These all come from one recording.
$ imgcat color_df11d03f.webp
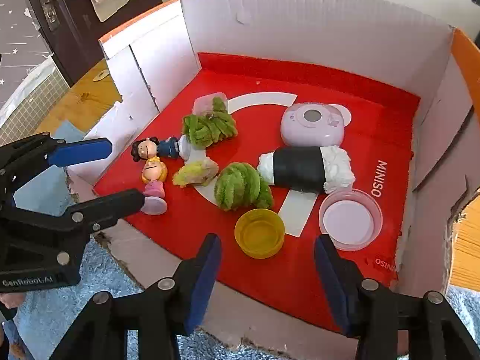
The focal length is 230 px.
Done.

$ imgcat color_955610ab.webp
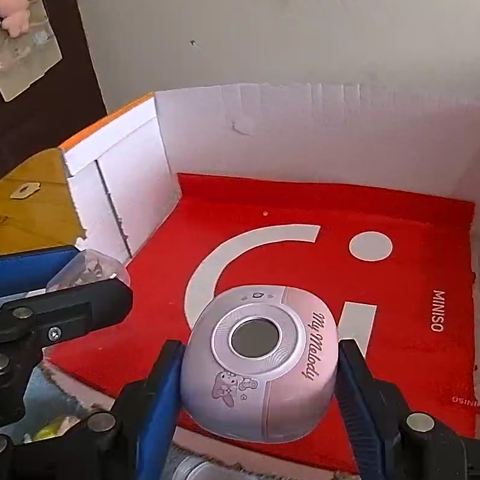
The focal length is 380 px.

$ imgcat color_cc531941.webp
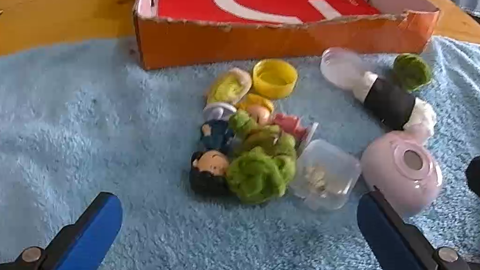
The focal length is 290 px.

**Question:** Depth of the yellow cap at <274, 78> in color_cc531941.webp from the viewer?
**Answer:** Around 212 millimetres.

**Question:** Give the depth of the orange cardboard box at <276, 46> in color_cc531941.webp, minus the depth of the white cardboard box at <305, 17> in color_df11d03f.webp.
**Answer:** 56 millimetres.

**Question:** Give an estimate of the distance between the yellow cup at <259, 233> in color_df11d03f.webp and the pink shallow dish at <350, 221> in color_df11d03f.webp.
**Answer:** Around 58 millimetres.

